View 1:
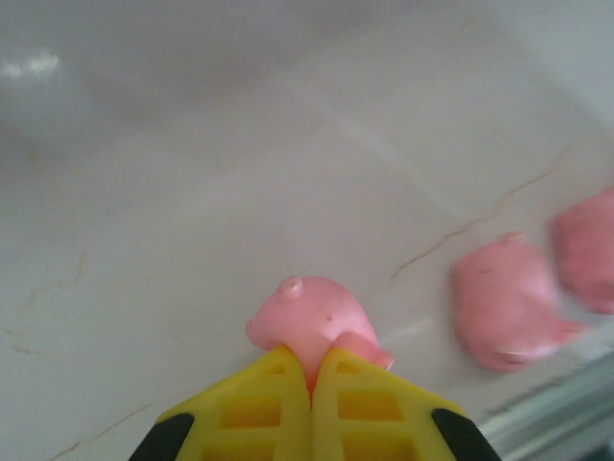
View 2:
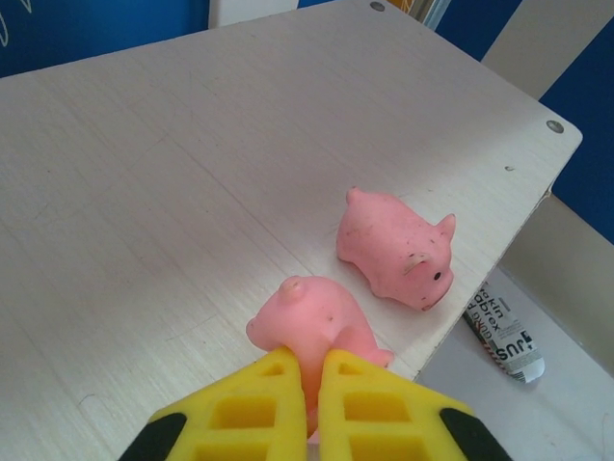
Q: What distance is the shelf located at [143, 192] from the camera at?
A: 142 mm
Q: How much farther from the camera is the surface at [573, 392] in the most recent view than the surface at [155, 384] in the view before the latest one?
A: 425 mm
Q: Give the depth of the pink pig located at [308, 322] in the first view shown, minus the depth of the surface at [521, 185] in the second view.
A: -116 mm
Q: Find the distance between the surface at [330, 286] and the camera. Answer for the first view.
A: 98 mm
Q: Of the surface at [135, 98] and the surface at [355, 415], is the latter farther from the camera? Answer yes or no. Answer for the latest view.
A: no
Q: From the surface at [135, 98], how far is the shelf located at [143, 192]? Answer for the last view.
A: 55 mm
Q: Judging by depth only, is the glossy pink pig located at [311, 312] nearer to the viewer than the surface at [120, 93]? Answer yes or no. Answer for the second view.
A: yes
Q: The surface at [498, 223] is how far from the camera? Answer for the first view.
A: 149 mm
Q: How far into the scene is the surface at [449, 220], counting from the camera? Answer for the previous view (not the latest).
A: 145 mm
